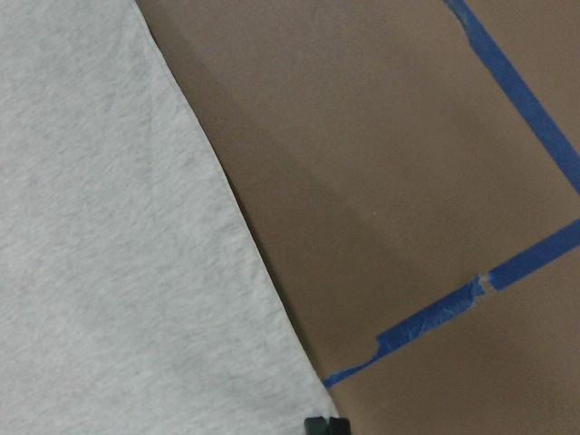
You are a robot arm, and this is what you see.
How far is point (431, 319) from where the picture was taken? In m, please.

Maybe 0.199 m.

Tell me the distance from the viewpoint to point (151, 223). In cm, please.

Close to 23.3 cm.

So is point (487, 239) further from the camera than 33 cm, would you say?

nope

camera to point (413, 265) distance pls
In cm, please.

Approximately 20.3 cm.

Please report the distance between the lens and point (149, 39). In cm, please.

That's 24.2 cm.

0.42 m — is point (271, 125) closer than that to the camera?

yep

